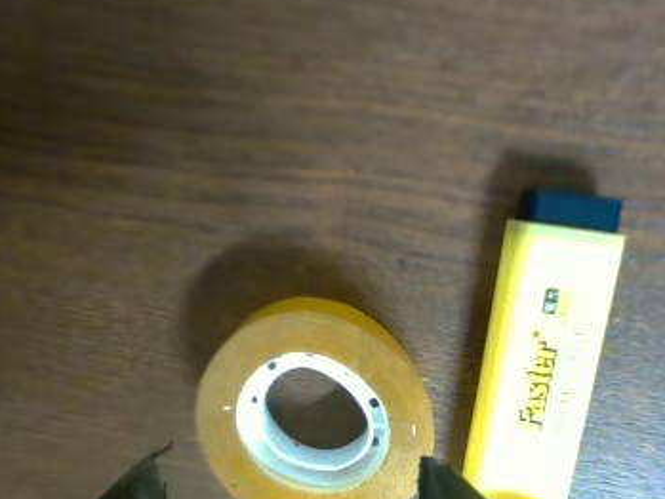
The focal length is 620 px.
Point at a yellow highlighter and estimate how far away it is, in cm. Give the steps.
Position in the image: (561, 256)
Endpoints: (484, 356), (592, 378)
Apparent size = sqrt((592 - 484)**2 + (378 - 356)**2) = 110 px
Physical size ~ 2.5 cm
Depth = focal length * physical size / apparent size = 620 * 2.5 / 110 = 14.1 cm
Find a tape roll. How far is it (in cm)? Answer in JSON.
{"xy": [324, 490], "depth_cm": 15.1}
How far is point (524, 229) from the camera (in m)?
0.142
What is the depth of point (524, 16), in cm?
14.8
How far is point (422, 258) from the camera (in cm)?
15.8
